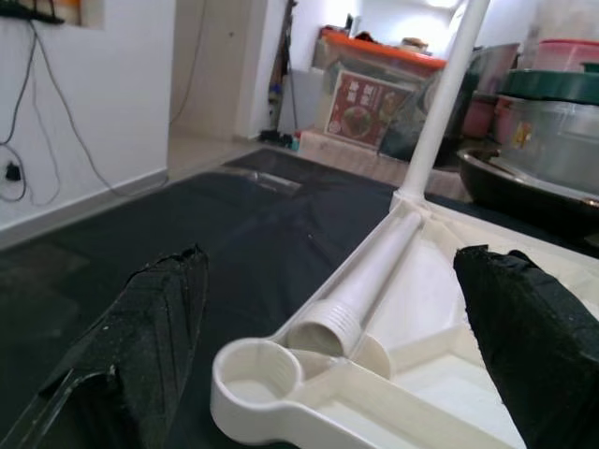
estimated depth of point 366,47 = 1022 millimeters
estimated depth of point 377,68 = 1037 millimeters
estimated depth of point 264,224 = 490 millimeters
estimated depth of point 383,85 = 1042 millimeters
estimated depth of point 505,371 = 80 millimeters
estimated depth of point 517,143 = 796 millimeters
